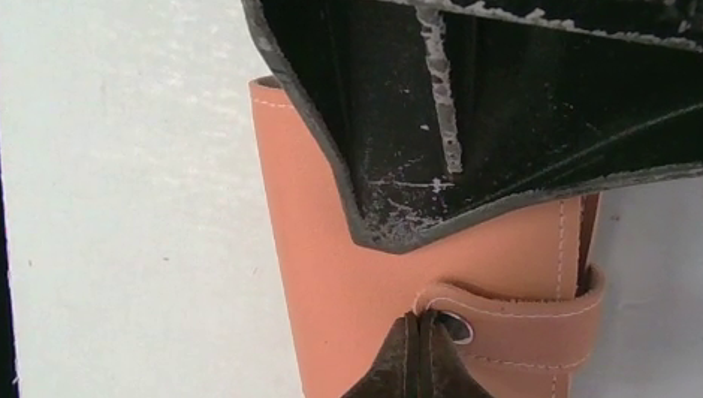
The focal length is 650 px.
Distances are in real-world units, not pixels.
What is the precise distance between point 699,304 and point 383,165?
106 millimetres

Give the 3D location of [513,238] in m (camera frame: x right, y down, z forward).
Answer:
(0.034, 0.008, 0.130)

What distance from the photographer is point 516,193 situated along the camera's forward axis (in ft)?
0.347

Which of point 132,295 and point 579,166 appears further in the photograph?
point 132,295

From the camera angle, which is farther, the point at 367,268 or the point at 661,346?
the point at 661,346

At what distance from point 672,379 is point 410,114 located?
0.413 feet

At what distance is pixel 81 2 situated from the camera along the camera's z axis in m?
0.167

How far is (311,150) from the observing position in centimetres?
13.9

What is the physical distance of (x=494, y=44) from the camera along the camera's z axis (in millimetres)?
89

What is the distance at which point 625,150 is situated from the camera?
0.088 meters

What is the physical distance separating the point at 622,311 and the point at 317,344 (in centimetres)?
8.4

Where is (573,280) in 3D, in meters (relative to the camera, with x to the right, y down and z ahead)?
(0.047, 0.017, 0.132)

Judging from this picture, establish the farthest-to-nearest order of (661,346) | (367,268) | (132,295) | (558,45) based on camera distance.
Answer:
(132,295)
(661,346)
(367,268)
(558,45)

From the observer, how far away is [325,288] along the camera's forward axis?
15.5 centimetres

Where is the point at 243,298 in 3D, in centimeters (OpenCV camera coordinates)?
(-3.1, 2.9, 18.8)

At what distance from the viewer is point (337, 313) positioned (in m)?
0.157

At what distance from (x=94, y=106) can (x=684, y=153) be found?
14.5cm

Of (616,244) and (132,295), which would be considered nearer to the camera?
(616,244)

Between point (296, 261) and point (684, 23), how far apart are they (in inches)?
4.30

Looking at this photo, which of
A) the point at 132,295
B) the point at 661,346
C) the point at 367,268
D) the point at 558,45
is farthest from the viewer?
the point at 132,295

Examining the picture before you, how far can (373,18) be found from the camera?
9.3 cm

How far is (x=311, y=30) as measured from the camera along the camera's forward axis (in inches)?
3.60
